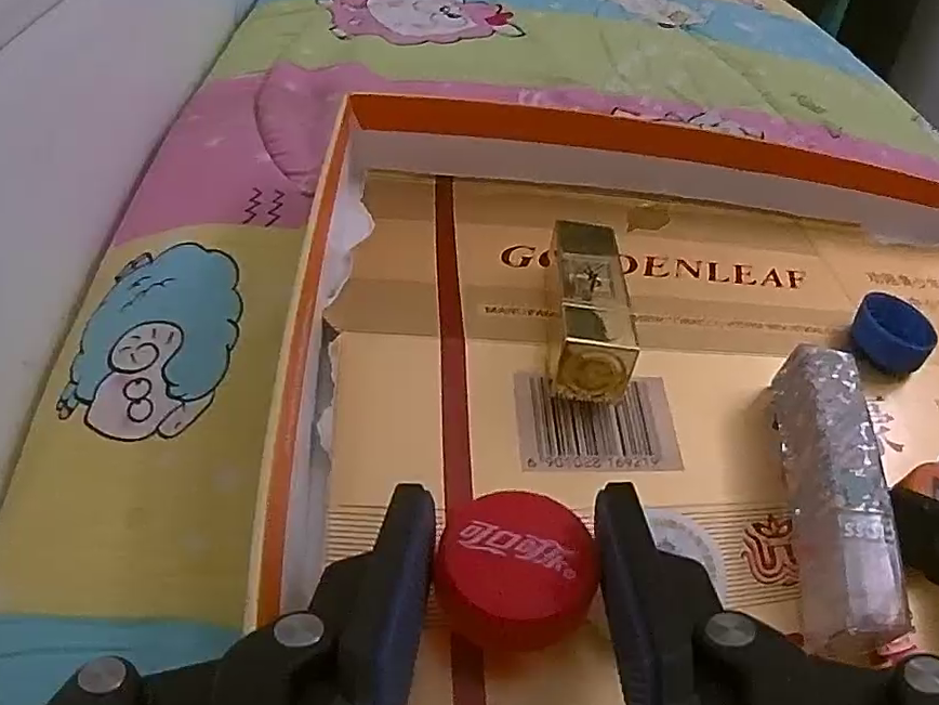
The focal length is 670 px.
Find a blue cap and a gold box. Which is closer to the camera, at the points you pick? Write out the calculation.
Blue cap: at (890, 334), depth ≈ 18.8 cm
Gold box: at (595, 349), depth ≈ 15.0 cm
Compare the depths: 15.0 < 18.8
Closer to the camera: gold box
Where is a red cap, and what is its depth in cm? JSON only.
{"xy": [517, 564], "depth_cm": 10.5}
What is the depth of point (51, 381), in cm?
15.0
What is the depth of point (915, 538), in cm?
14.0
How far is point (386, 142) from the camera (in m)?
0.221
